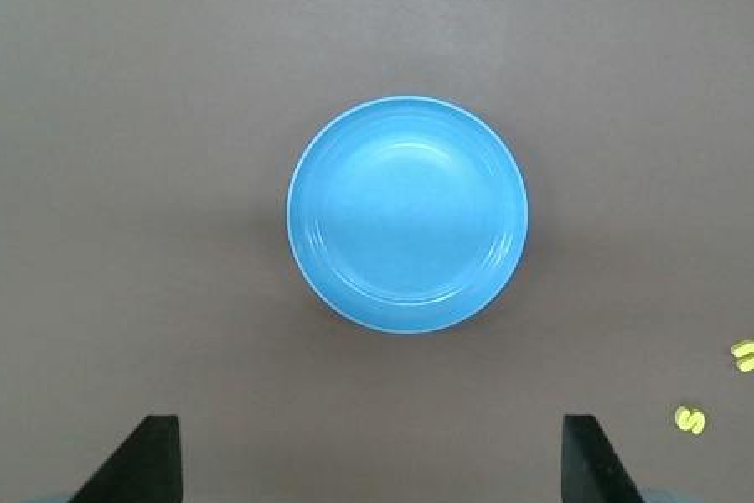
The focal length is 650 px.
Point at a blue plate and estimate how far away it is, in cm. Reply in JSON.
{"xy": [406, 205], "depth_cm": 54.8}
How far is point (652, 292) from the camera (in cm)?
56.4
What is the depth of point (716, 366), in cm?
57.2
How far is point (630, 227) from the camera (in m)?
0.557
